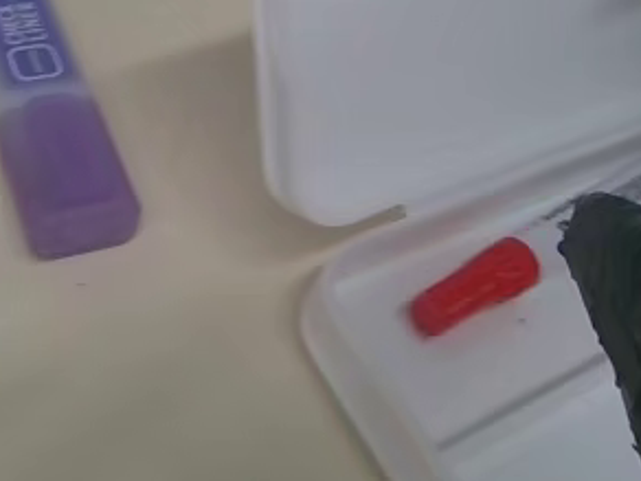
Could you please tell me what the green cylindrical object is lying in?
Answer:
It's actually red, and it's in a white container.
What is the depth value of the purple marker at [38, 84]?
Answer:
Roughly 20.6cm.
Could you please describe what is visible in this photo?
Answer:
An open white container with a hinged lid rests on a pale tan surface, with a small red cylindrical object inside it. A purple item with a cap and printed lettering lies to the left. A dark shape, probably part of the gripper, comes in from the right edge.
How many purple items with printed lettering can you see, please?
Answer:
Just one.
